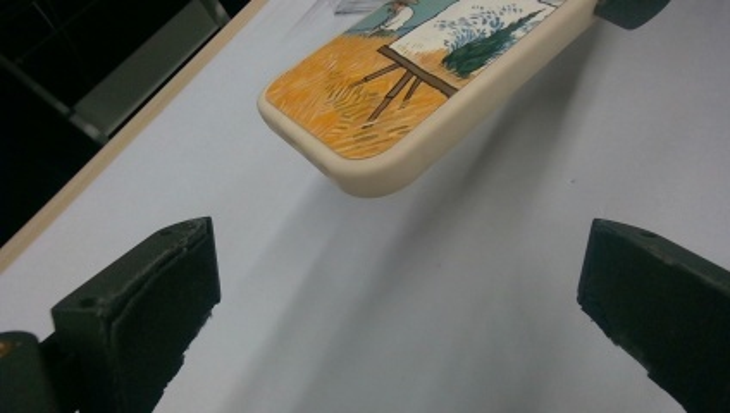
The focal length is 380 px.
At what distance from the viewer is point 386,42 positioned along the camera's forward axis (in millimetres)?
138

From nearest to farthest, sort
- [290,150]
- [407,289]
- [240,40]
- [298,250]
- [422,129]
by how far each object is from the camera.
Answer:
[422,129] < [407,289] < [298,250] < [290,150] < [240,40]

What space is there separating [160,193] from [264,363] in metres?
0.183

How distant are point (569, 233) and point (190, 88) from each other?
14.64 inches

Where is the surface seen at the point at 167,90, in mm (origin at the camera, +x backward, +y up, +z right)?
(-402, 126, -213)

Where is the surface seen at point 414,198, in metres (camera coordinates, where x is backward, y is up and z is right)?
(-0.203, 0.004, 0.026)

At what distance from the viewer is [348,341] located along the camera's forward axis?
0.563 ft

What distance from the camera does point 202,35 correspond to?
1.728 metres

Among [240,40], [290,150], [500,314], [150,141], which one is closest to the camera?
[500,314]

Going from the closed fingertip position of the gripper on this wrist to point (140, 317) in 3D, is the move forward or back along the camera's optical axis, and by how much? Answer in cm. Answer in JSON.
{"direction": "back", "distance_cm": 5.1}

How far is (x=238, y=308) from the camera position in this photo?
0.205 m

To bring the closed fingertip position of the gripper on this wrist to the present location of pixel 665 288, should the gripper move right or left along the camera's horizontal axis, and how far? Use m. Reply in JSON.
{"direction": "right", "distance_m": 0.043}

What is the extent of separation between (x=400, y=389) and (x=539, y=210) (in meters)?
0.102

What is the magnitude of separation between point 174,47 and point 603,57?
6.099 ft

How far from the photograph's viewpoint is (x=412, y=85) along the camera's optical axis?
11.9 cm

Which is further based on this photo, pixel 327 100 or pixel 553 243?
pixel 553 243

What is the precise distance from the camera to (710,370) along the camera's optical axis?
0.061 m

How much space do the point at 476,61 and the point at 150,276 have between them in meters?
0.104

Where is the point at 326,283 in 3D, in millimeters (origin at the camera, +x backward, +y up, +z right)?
(-193, -39, -20)

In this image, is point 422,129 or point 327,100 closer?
point 422,129

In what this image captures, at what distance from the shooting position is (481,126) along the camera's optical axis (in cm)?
21.5

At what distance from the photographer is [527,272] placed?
160 millimetres

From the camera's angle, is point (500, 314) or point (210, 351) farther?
point (210, 351)

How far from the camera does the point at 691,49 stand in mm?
193

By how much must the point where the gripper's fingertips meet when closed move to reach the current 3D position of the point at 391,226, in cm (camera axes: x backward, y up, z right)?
(-8.5, -0.3, 0.4)

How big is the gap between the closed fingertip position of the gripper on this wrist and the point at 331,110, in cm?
4.7

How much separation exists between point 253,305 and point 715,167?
22.4cm
